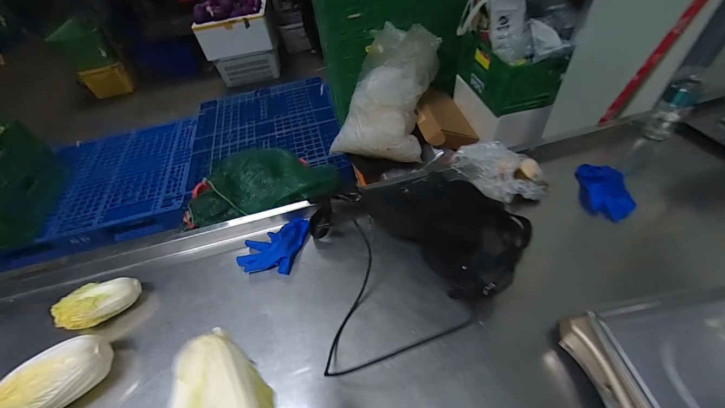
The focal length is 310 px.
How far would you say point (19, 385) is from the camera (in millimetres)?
463

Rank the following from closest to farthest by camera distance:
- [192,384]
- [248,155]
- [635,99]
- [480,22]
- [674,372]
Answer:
[192,384] < [674,372] < [635,99] < [480,22] < [248,155]

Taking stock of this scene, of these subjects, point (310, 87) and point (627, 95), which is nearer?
point (627, 95)

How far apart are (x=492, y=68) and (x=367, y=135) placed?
0.520 metres

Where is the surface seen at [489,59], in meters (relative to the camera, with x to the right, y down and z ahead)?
(0.457, -0.520, 1.132)

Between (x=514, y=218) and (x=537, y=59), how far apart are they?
25.51 inches

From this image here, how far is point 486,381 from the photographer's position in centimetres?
50.9

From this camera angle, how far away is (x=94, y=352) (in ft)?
1.662

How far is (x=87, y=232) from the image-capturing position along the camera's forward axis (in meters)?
1.705

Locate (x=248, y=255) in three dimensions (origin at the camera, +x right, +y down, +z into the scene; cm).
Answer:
(-24.6, 11.1, 67.5)

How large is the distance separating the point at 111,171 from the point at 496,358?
240.5cm

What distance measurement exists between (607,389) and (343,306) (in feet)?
1.353

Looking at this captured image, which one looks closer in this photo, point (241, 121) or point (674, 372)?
point (674, 372)

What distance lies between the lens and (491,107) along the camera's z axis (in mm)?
1180

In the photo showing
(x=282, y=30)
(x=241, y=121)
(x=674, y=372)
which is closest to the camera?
(x=674, y=372)

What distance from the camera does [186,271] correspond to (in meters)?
0.669

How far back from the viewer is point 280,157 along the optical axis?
1.270 meters

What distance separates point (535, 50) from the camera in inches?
39.71

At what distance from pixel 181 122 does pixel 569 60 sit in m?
2.290

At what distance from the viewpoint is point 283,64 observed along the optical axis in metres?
2.607

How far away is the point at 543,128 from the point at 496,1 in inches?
18.07

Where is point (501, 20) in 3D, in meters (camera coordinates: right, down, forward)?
(0.451, -0.595, 1.016)

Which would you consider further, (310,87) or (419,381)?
(310,87)
